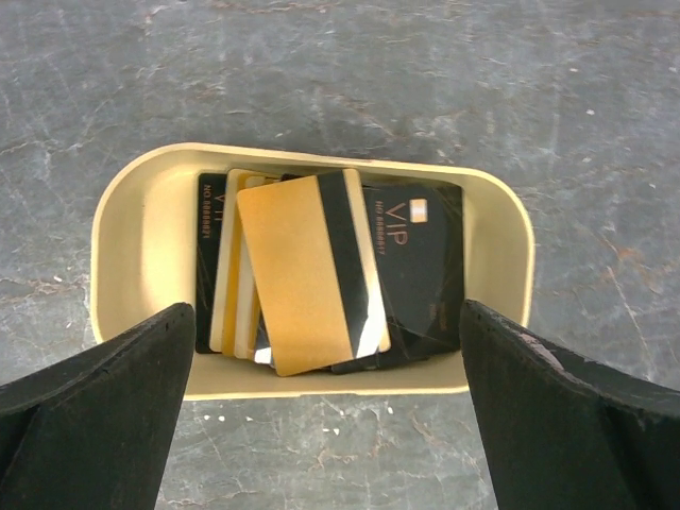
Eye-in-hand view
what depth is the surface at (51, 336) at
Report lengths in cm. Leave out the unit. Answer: 20.7
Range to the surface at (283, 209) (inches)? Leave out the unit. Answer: 7.8
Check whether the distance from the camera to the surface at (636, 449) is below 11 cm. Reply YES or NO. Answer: YES
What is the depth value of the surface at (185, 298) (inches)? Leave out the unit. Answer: 8.6
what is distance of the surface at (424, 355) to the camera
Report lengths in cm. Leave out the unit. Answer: 23.2
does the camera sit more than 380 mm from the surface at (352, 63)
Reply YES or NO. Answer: NO
